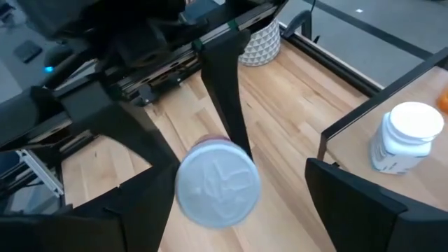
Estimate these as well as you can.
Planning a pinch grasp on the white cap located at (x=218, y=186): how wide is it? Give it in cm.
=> 3.7 centimeters
